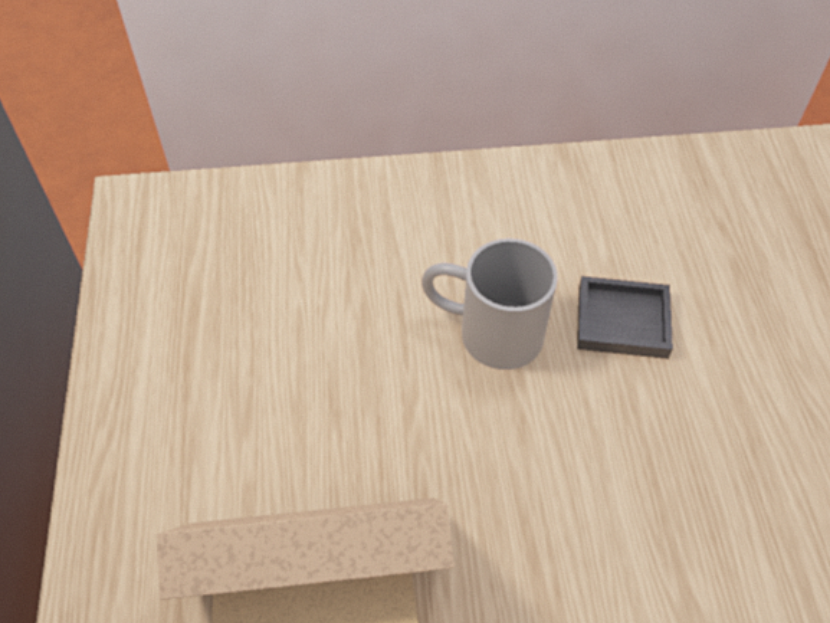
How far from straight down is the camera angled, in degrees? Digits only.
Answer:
35
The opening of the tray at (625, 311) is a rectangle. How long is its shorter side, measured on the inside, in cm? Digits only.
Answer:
5.4
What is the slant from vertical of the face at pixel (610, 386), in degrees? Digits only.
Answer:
90
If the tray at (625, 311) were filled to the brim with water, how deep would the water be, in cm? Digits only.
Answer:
1.0
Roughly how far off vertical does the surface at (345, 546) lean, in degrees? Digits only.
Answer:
65
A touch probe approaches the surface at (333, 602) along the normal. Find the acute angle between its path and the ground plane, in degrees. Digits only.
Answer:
90
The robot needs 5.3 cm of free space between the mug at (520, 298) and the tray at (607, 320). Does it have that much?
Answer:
no
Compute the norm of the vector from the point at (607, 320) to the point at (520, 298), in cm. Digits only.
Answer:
7.5
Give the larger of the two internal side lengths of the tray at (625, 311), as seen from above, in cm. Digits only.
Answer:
6.3
